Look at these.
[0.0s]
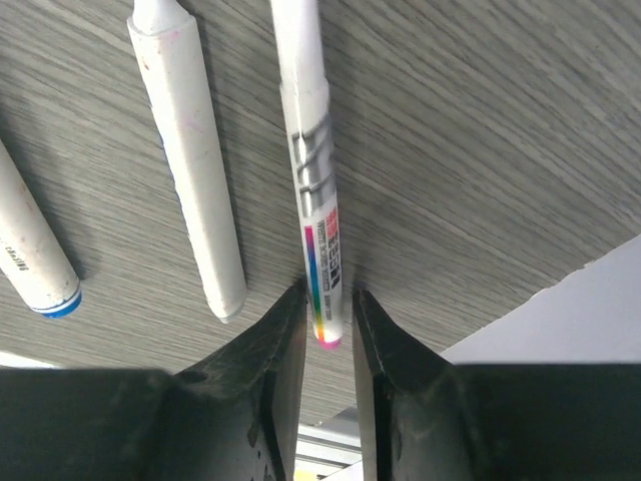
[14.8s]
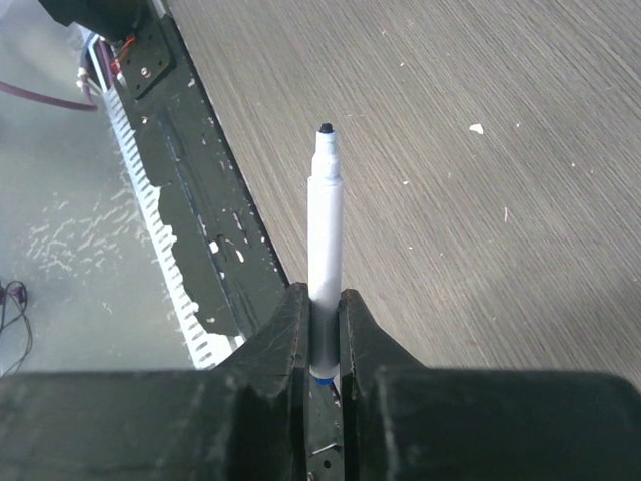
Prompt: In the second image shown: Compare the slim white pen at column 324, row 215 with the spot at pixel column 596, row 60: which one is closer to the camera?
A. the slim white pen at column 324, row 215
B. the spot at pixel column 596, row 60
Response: A

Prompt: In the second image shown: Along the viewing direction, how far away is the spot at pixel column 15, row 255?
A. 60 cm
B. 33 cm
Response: A

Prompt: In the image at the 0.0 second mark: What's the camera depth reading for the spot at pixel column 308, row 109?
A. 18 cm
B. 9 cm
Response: B

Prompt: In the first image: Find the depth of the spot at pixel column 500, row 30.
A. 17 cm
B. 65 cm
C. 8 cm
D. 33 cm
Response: C

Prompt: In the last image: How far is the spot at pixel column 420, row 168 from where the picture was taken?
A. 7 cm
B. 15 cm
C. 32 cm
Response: C

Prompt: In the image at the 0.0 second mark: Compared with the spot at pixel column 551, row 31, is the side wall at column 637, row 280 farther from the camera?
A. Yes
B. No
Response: A

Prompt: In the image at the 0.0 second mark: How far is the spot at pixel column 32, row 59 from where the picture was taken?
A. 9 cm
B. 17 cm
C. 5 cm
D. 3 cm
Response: A

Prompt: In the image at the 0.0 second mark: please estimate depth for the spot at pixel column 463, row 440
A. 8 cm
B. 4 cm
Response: B

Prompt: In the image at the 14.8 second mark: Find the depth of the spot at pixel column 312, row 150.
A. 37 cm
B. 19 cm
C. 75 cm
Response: A

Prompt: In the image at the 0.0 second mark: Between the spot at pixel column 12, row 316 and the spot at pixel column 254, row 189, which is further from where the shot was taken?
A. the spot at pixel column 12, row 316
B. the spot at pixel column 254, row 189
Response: A

